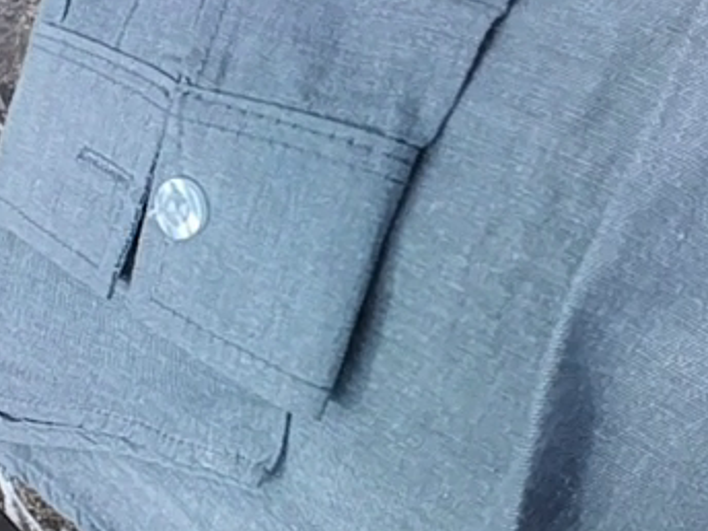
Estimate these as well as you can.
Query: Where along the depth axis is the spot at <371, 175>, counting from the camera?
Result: 4.9 in
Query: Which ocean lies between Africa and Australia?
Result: The Indian Ocean lies between Africa and Australia.
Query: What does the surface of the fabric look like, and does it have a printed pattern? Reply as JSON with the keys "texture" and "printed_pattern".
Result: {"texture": "fine woven, slightly mottled", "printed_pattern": false}
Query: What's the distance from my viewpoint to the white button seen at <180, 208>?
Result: 5.5 in
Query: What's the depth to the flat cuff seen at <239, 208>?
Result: 5.3 in
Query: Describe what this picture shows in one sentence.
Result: A close-up of a blue-grey garment with a buttoned cuff lying on top of the rest of the fabric.
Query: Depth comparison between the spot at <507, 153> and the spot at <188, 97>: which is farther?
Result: The spot at <188, 97>
